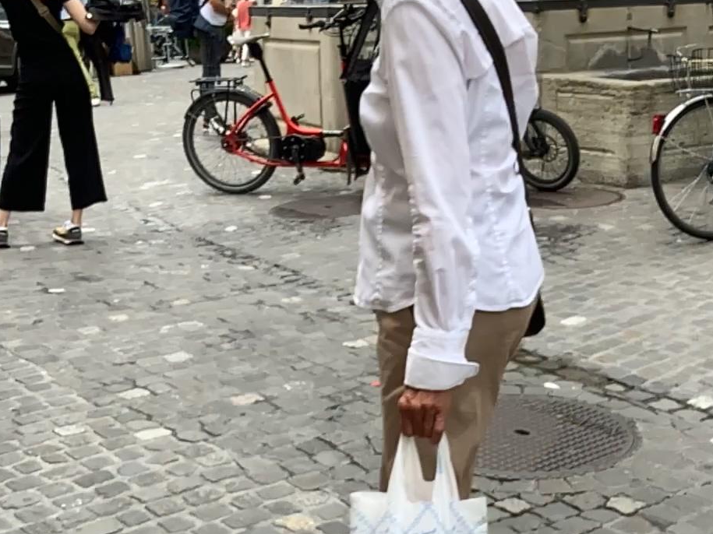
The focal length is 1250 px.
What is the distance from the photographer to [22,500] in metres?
3.43

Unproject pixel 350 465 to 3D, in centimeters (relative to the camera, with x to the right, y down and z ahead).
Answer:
(-2, 58, 360)

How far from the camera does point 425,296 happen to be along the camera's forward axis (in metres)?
1.79

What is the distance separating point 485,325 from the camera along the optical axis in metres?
1.87

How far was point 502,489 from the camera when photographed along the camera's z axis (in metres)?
3.36

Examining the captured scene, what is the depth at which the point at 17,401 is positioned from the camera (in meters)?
4.28

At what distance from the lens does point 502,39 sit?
1823mm

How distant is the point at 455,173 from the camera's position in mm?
1764

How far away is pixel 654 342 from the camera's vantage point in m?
4.60

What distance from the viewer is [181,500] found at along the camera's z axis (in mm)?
3373
